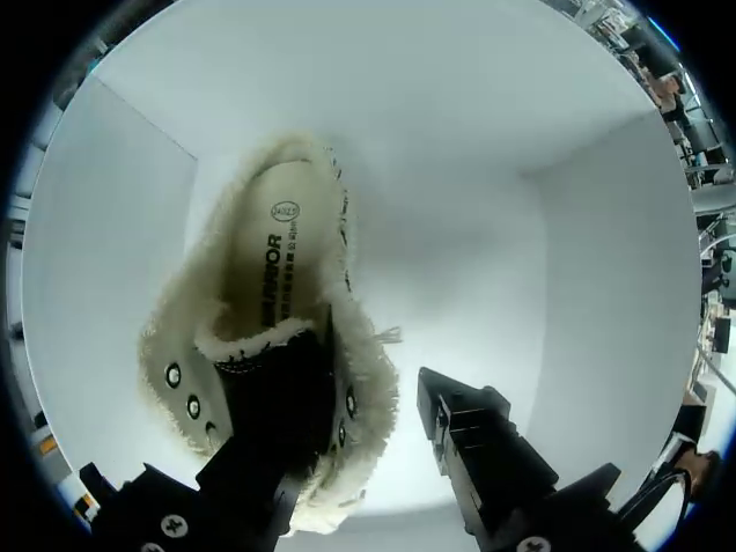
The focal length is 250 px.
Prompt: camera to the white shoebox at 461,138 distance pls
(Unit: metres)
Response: Approximately 0.144 m

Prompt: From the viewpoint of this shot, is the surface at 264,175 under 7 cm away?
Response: No

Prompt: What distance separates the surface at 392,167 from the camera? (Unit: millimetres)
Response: Approximately 154 mm

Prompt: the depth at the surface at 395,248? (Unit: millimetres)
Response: Approximately 154 mm

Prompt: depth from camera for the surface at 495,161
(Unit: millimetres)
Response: Approximately 158 mm

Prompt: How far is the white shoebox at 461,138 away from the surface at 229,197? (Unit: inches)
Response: Approximately 6.1 in

